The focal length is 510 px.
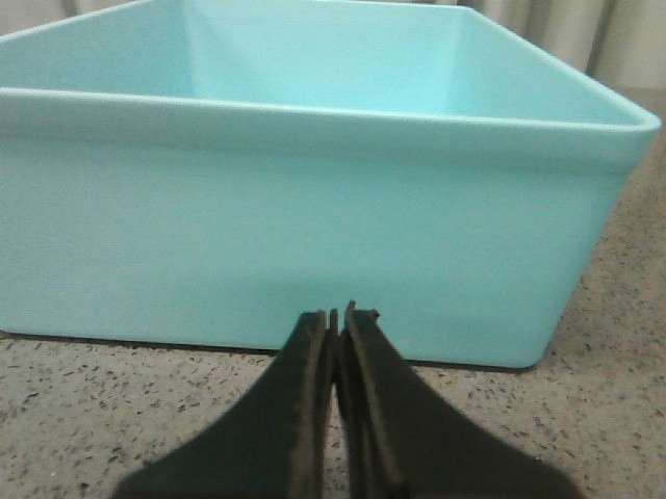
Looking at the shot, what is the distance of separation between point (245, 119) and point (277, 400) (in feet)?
0.30

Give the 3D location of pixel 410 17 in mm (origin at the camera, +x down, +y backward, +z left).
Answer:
(-170, -417, -62)

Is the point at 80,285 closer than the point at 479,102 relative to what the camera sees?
Yes

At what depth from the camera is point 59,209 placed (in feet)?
0.55

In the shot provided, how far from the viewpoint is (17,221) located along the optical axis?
17.0 centimetres

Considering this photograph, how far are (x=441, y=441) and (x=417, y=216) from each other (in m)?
0.10

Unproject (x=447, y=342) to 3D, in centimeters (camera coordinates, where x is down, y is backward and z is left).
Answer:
(4.3, -19.0, -4.2)

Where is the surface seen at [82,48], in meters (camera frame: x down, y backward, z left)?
(-0.093, -0.270, 0.132)

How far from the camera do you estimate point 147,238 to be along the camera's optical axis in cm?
17.1

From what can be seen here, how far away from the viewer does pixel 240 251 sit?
0.561 ft

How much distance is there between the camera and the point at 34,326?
197mm

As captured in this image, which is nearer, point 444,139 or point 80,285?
point 444,139

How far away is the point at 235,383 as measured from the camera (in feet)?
0.61

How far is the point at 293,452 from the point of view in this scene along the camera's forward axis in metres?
0.07

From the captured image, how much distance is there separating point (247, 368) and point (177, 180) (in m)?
0.08

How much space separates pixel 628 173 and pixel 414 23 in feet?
1.01

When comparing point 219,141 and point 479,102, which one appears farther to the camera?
point 479,102

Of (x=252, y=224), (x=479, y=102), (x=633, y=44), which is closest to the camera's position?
(x=252, y=224)

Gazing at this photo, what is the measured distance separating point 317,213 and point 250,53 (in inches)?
12.40

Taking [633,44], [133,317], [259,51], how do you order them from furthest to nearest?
[633,44] → [259,51] → [133,317]

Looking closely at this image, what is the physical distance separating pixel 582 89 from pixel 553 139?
2.55 inches

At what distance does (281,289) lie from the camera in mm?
179

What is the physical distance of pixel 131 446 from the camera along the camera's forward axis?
163mm
